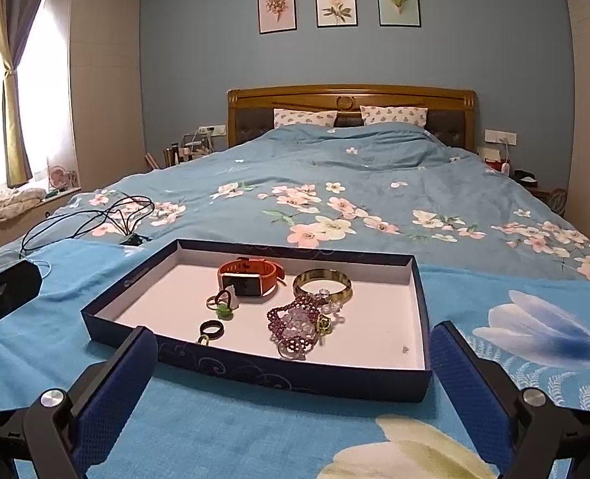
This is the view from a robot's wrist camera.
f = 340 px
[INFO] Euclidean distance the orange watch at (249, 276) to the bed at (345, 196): 67 cm
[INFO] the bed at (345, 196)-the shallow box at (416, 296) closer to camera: the shallow box
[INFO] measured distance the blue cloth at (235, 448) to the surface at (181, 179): 125 cm
